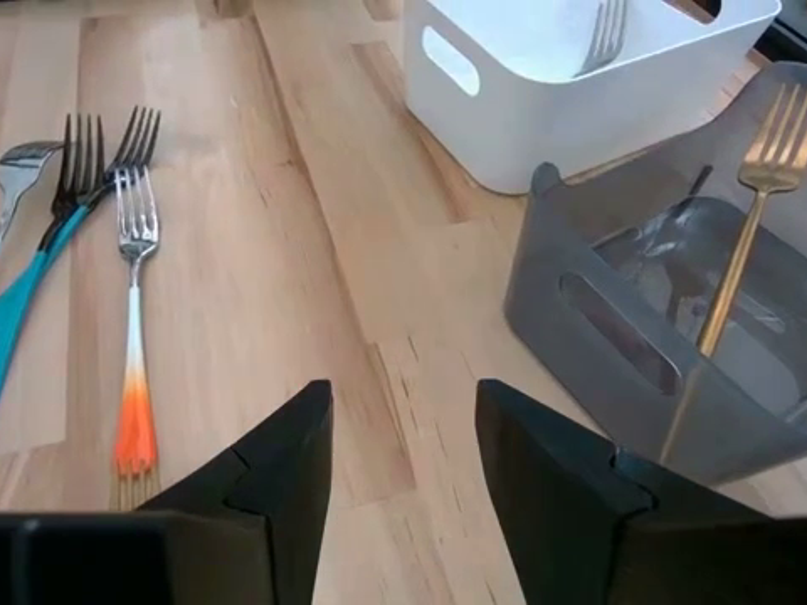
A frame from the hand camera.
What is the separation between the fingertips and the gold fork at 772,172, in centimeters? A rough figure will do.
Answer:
26 centimeters
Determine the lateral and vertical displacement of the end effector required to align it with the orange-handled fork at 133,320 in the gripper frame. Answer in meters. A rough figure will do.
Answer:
Left: 0.12 meters, down: 0.04 meters
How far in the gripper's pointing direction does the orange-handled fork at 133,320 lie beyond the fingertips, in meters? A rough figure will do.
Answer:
0.15 meters
